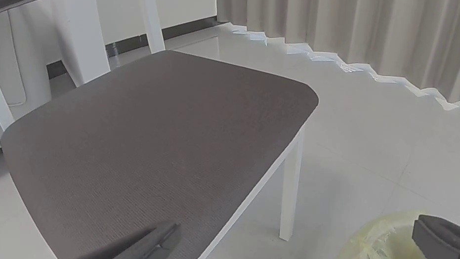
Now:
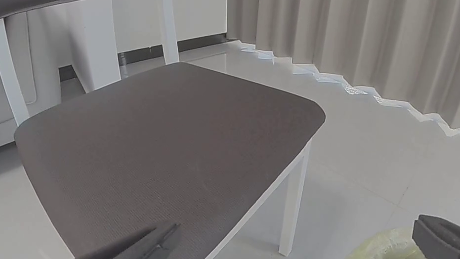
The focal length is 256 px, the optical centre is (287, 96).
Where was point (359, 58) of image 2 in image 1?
[352, 36]
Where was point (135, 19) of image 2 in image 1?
[122, 7]
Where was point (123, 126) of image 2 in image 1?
[107, 124]
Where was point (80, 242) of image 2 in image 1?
[67, 247]
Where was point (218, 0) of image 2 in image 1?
out of view
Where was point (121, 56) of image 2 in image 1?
[112, 46]
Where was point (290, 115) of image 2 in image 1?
[281, 102]
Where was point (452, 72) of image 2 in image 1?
[448, 46]
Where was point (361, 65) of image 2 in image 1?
[355, 43]
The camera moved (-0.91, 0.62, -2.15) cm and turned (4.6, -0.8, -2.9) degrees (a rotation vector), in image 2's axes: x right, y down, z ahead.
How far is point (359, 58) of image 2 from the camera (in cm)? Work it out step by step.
Match in image 1: (352, 36)
Lens distortion: small
With the camera's turn undone = (352, 36) rotated by (-4.6, 0.8, 2.9) degrees = (357, 61)
Shift in y = 61 − 58 = 3 px, too small to triangulate
Estimated depth ≈ 148.3 cm
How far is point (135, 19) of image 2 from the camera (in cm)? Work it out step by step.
Match in image 1: (122, 7)
Lens distortion: too large to triangulate
Estimated depth ≈ 154.3 cm
